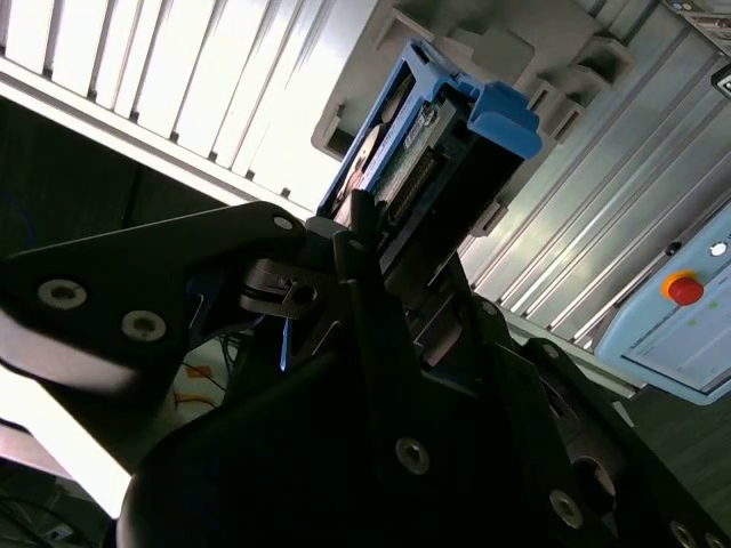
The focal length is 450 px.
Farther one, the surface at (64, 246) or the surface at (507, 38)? the surface at (507, 38)
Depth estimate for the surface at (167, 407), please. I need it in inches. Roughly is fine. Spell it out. three inches
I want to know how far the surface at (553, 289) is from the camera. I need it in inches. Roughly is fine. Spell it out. twenty-one inches
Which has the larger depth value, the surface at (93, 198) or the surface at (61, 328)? the surface at (93, 198)
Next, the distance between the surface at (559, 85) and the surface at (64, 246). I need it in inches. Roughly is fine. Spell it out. seventeen inches
